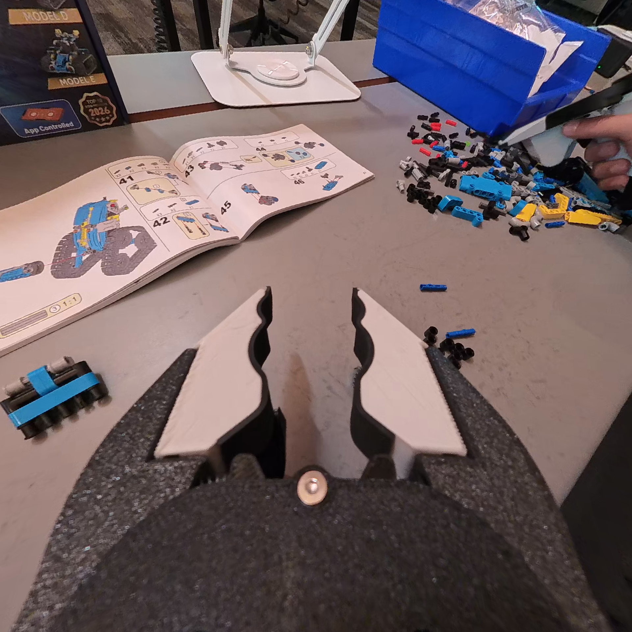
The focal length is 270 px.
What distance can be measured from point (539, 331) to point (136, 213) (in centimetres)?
35.0

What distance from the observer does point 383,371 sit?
8.3 cm

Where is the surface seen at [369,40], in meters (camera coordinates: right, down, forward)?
(0.112, -0.571, 0.550)

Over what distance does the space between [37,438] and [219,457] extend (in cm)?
15.5

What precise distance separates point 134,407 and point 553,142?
1.611 ft

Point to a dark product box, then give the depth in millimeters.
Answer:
[51, 68], 230 millimeters

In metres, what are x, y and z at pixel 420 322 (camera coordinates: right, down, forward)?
(0.085, 0.005, 0.217)

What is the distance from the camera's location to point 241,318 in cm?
10.7

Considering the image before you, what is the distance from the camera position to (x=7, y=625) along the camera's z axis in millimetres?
110

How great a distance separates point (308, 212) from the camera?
0.264m

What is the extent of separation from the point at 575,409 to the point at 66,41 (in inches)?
19.82

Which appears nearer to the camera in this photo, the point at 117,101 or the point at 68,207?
the point at 68,207

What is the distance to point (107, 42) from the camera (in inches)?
73.03

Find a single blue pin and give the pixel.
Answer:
[432,287]

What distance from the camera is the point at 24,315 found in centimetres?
17.3

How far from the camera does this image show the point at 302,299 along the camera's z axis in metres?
0.212

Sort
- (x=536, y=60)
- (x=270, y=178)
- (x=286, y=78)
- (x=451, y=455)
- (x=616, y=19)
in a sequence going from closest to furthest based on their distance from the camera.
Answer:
(x=451, y=455) → (x=270, y=178) → (x=536, y=60) → (x=286, y=78) → (x=616, y=19)

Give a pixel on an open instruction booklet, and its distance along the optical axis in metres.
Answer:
[191,205], 0.230 metres

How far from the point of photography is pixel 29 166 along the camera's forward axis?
242 millimetres

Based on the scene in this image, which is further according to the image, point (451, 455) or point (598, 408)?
point (598, 408)
